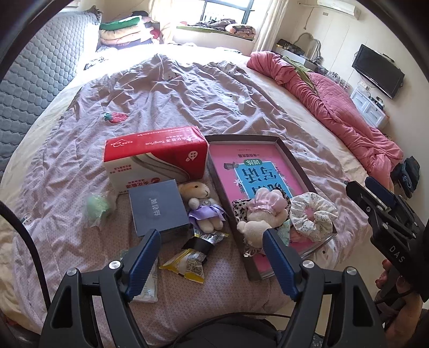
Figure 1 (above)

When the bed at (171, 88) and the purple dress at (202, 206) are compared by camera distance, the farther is the bed.
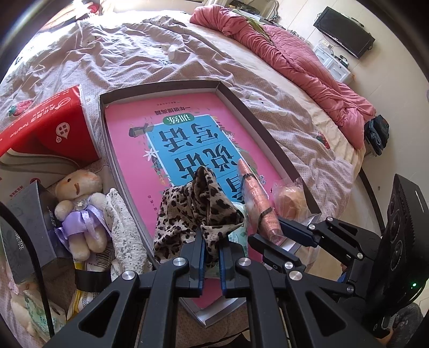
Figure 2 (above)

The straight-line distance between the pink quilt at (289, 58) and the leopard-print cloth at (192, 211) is 82 centimetres.
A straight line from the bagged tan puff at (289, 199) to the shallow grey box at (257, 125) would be 14 centimetres long.
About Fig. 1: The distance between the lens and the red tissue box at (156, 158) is 25 centimetres.
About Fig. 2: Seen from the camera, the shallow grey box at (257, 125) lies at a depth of 26 centimetres.
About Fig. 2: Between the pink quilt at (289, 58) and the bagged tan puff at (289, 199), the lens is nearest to the bagged tan puff.
